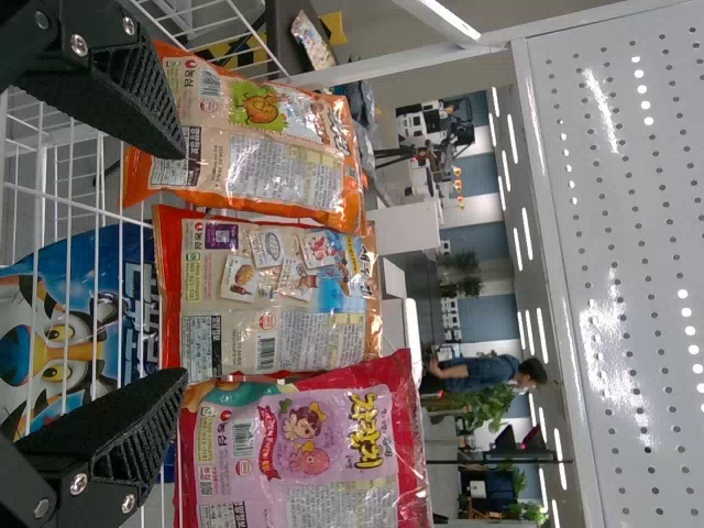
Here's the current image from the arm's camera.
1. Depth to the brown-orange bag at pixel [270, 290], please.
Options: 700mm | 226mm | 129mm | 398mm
398mm
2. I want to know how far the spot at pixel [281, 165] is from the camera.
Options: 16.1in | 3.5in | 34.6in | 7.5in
16.1in
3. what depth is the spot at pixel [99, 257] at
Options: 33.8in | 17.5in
17.5in
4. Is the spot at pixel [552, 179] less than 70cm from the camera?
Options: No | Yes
Yes
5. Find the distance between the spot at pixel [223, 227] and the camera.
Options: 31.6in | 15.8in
15.8in
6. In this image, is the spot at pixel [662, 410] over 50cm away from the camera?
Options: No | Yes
No
